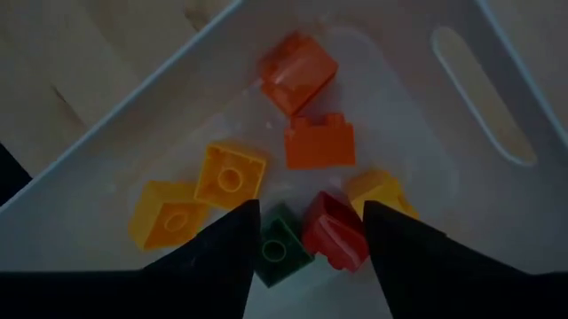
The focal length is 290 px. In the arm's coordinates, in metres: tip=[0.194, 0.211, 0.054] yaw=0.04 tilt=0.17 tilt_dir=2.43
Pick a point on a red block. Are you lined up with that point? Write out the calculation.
Red block: at (334, 233)
Spot straight below the gripper: (318, 168)
Error right in the picture ≈ 0.008 m
Error up in the picture ≈ -0.023 m
Picture right, in the arm's axes = (cos(yaw), sin(yaw)) = (cos(0.04), sin(0.04)) = (0.999, 0.040)
Picture up, in the arm's axes = (-sin(yaw), cos(yaw)) = (-0.040, 0.999)
Move = error right × picture right + error up × picture up = 0.008 × (0.999, 0.040) + (-0.023) × (-0.040, 0.999) = (0.009, -0.023) m
Target = tip + move = (0.194, 0.211) + (0.009, -0.023) = (0.203, 0.188) m
Length of the move = √(0.009² + (-0.023)²) = 0.025 m
Lined up (within 0.02 m)? 0.025 ≥ 0.02, so no
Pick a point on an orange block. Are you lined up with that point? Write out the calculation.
Orange block: at (320, 144)
Spot straight below the gripper: (318, 168)
Error right in the picture ≈ 0.001 m
Error up in the picture ≈ 0.019 m
Picture right, in the arm's axes = (cos(yaw), sin(yaw)) = (cos(0.04), sin(0.04)) = (0.999, 0.040)
Picture up, in the arm's axes = (-sin(yaw), cos(yaw)) = (-0.040, 0.999)
Move = error right × picture right + error up × picture up = 0.001 × (0.999, 0.040) + 0.019 × (-0.040, 0.999) = (0.000, 0.019) m
Target = tip + move = (0.194, 0.211) + (0.000, 0.019) = (0.194, 0.230) m
Length of the move = √(0.000² + 0.019²) = 0.019 m
Lined up (within 0.02 m)? 0.019 < 0.02, so yes
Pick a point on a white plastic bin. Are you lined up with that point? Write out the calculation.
White plastic bin: at (490, 198)
Spot straight below the gripper: (318, 168)
Error right in the picture ≈ 0.096 m
Error up in the picture ≈ -0.015 m
Picture right, in the arm's axes = (cos(yaw), sin(yaw)) = (cos(0.04), sin(0.04)) = (0.999, 0.040)
Picture up, in the arm's axes = (-sin(yaw), cos(yaw)) = (-0.040, 0.999)
Move = error right × picture right + error up × picture up = 0.096 × (0.999, 0.040) + (-0.015) × (-0.040, 0.999) = (0.097, -0.011) m
Target = tip + move = (0.194, 0.211) + (0.097, -0.011) = (0.291, 0.200) m
Length of the move = √(0.097² + (-0.011)²) = 0.098 m
Lined up (within 0.02 m)? 0.098 ≥ 0.02, so no
